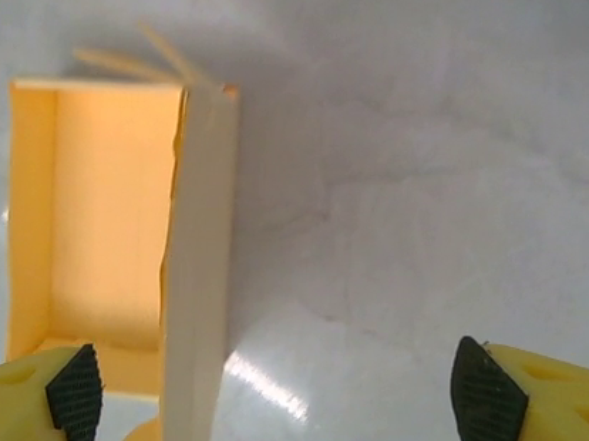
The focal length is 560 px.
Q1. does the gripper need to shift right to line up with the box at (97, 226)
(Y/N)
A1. N.

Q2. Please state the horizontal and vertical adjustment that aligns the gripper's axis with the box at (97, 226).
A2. Left: 9.5 cm / down: 9.2 cm.

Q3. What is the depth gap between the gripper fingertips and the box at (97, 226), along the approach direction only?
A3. About 18.8 cm.

